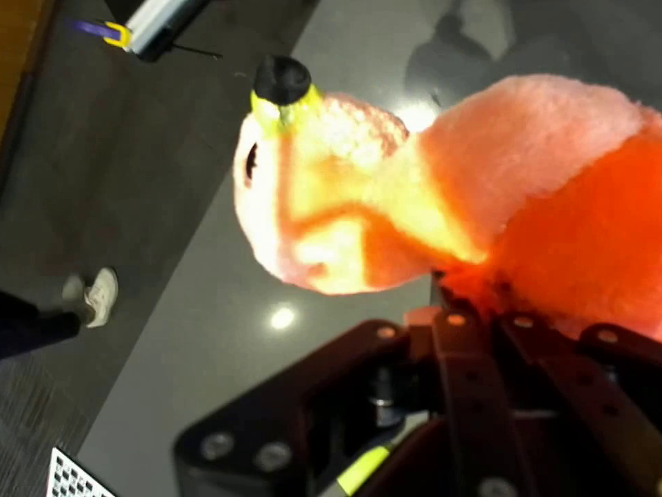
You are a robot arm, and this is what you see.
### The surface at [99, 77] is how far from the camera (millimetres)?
around 1783 mm

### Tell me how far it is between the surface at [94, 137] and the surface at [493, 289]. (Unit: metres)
around 1.938 m

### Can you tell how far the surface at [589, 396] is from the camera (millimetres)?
around 89 mm

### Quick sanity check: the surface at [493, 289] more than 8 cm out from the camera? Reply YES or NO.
YES

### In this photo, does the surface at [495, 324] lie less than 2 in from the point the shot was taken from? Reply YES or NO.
NO

